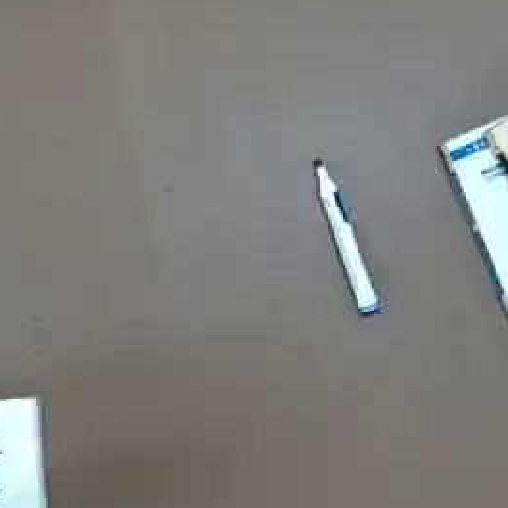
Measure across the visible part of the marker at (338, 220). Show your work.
True span ≈ 13.6 cm
Edge pixels: (318, 159), (370, 313)
Span in the image = √((370 − 318)² + (313 − 159)²) = 163 px
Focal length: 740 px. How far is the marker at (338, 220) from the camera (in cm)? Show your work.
Depth = focal length × true span / span in the image = 740 × 13.6 / 163 = 61.7 cm
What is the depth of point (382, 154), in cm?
62.3
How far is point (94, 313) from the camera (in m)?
0.63
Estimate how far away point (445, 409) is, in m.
0.63
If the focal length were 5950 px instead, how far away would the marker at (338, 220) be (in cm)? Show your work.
Depth = focal length × true span / span in the image = 5950 × 13.6 / 163 = 496.4 cm
